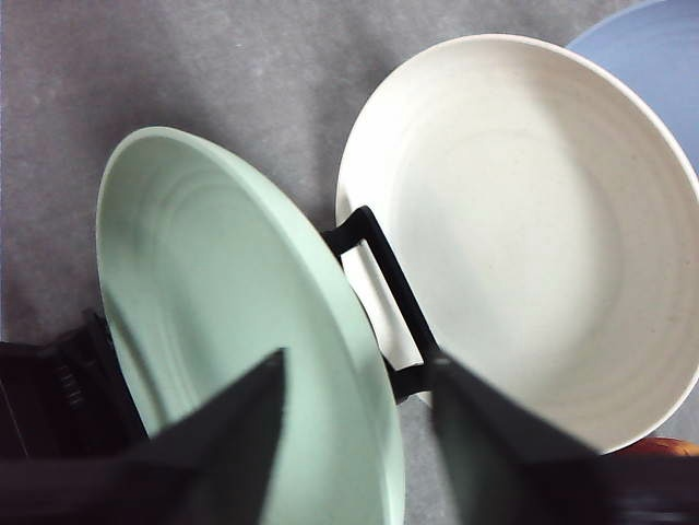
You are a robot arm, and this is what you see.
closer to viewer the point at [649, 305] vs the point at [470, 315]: the point at [649, 305]
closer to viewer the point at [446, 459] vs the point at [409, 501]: the point at [446, 459]
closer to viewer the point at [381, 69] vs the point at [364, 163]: the point at [364, 163]
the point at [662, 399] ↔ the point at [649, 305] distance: 3.6 centimeters
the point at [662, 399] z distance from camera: 18.9 centimeters
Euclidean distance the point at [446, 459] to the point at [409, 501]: 21.7 centimeters
